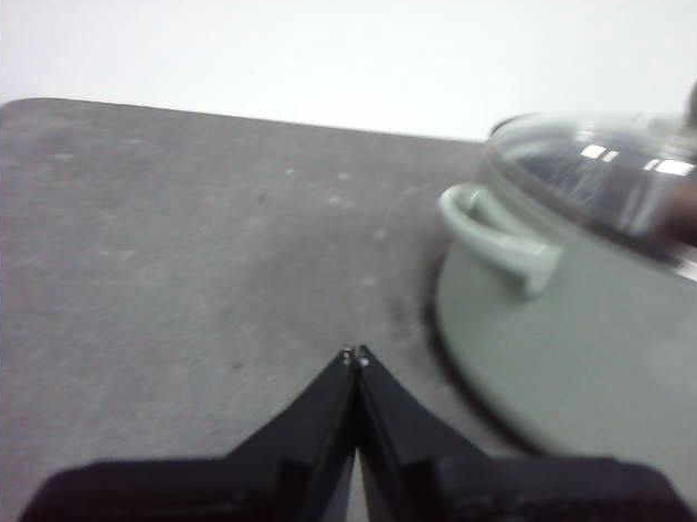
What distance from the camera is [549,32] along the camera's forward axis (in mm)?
724

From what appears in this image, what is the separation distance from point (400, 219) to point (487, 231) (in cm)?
25.9

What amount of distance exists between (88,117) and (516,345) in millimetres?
652

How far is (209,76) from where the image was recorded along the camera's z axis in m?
0.736

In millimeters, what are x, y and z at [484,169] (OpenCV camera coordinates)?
(79, -53, 290)

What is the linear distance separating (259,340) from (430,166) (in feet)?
1.377

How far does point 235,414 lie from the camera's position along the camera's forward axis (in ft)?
0.919

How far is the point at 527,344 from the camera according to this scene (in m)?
0.251

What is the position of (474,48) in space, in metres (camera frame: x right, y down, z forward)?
(0.184, -0.311, 0.732)

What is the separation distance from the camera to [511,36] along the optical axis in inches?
28.58

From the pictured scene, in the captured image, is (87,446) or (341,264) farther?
(341,264)

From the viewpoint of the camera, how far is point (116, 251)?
0.405 metres

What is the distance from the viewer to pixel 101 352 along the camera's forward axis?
30.8 centimetres

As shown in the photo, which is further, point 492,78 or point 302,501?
point 492,78

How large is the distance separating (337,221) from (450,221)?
253 mm

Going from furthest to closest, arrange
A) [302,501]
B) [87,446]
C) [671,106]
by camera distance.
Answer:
[671,106] > [87,446] > [302,501]

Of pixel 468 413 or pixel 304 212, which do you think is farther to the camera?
pixel 304 212

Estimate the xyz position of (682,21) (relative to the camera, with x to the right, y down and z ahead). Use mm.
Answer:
(483, -348, 719)

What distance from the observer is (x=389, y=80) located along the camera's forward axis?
753mm

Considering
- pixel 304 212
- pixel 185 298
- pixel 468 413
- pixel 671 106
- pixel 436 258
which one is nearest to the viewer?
pixel 468 413

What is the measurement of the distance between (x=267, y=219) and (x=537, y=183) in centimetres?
29.5

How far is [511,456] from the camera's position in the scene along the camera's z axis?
279 mm

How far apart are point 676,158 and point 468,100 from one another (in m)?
0.446
